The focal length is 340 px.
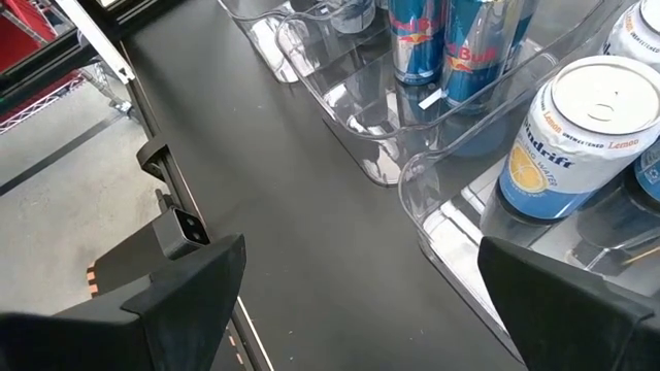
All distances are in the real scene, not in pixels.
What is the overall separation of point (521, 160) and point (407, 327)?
15.9 centimetres

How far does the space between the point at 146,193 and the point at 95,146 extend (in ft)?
1.647

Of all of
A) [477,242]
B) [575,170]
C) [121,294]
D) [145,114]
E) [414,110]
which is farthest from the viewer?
[145,114]

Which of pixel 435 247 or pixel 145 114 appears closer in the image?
pixel 435 247

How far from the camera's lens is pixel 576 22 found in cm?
36.5

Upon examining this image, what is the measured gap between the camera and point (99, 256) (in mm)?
1419

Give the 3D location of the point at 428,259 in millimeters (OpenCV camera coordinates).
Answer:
(86, 64, 297)

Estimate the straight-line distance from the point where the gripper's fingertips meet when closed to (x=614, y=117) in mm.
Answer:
168

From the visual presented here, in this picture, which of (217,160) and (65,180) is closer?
(217,160)

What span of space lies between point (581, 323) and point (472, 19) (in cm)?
23.6

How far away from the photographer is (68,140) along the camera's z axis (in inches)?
70.33

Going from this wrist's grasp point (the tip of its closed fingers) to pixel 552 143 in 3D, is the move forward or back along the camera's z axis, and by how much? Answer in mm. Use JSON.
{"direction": "forward", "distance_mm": 89}

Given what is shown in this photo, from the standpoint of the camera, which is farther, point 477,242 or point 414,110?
point 414,110

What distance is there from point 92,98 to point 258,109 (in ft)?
6.471

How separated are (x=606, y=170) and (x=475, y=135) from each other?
0.144 meters

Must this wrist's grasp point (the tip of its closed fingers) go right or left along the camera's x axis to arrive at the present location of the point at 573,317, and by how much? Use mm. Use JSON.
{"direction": "right", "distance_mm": 41}

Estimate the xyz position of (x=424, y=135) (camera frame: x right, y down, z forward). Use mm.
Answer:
(97, -53, 348)

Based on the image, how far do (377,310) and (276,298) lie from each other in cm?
9.4

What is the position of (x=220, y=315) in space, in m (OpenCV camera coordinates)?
(-0.029, 0.034, 0.088)

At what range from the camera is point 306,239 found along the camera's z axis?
12.98 inches

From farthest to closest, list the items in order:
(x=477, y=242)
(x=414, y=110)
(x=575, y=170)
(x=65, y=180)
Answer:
1. (x=65, y=180)
2. (x=414, y=110)
3. (x=477, y=242)
4. (x=575, y=170)

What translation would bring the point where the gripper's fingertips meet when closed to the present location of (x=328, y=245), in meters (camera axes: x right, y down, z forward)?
(-0.013, 0.038, 0.213)

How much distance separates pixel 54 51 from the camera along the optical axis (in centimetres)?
56.4

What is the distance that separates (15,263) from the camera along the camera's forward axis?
152.4cm

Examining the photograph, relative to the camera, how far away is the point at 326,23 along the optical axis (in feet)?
1.470

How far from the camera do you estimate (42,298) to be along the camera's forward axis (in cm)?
140.0

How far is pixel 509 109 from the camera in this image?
336 mm
